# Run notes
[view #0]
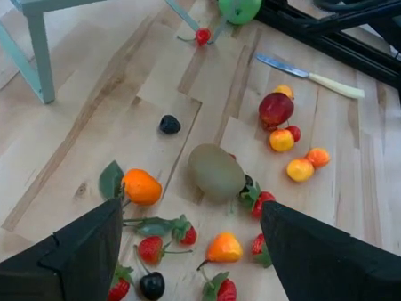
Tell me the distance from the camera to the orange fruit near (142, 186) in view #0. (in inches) 11.3 in
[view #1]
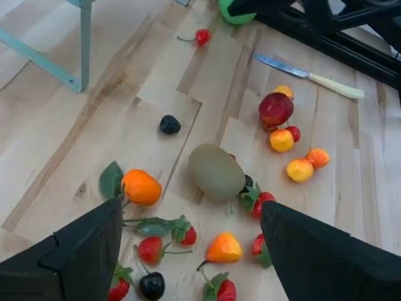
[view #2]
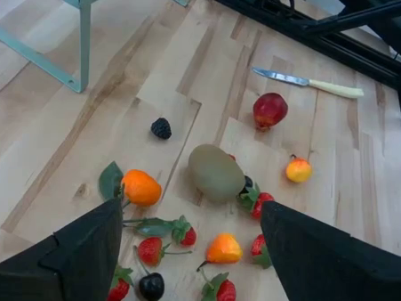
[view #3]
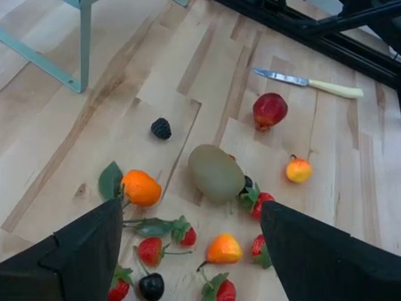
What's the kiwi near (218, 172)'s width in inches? 2.8 in
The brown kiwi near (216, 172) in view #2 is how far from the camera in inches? 12.4 in
